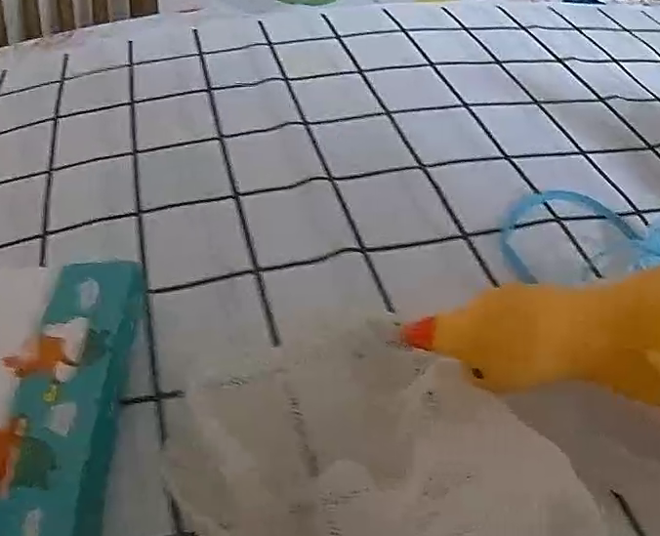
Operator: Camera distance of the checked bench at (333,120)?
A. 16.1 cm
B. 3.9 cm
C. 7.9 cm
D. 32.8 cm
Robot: D.
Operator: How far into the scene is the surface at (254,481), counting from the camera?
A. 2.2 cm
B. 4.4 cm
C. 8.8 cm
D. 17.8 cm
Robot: D.
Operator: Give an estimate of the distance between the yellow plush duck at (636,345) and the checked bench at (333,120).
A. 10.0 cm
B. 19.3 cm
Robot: B.
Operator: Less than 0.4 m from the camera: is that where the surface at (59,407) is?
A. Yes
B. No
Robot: A.
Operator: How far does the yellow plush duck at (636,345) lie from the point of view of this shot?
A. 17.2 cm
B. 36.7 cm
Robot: A.
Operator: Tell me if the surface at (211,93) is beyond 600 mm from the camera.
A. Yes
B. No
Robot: B.
